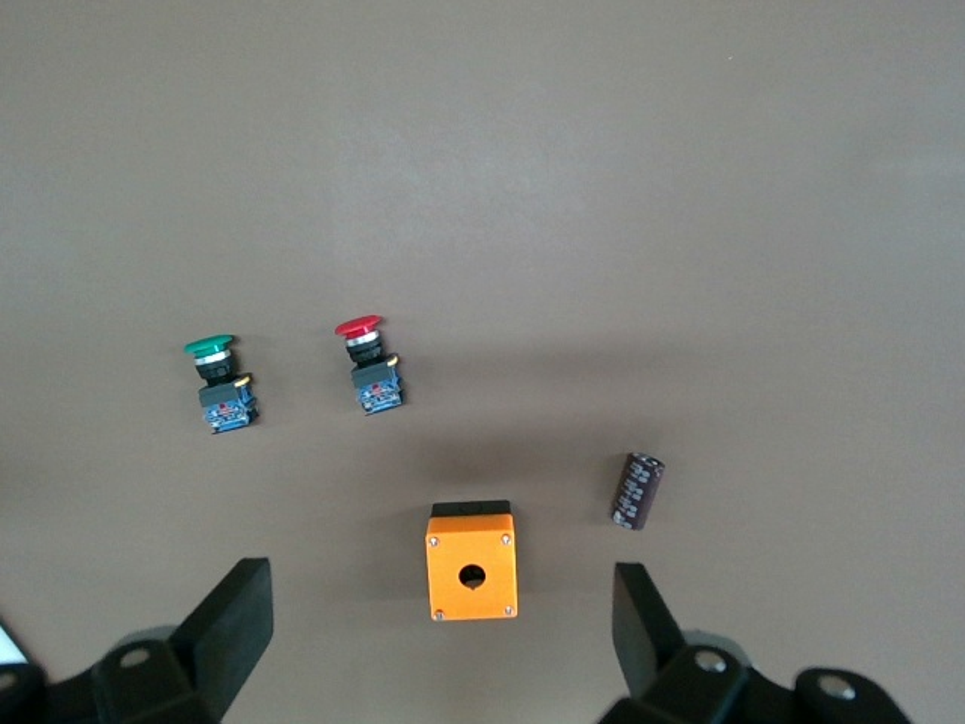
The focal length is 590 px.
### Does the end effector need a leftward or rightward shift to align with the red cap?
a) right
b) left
b

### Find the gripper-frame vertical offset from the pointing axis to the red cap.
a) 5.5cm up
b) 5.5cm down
a

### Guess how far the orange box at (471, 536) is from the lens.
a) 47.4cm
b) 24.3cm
a

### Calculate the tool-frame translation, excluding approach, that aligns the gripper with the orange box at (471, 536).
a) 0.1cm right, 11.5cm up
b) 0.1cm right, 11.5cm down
b

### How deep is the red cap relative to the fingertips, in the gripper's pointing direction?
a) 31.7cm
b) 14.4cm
a

